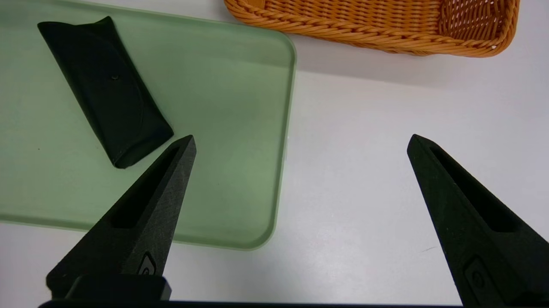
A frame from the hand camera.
(1) Does the black towel at (x=106, y=90) stretch wider than 10 centimetres?
Solution: No.
(2) Quick question, how long is the black towel at (x=106, y=90)?
Solution: Roughly 16.7 centimetres at its longest.
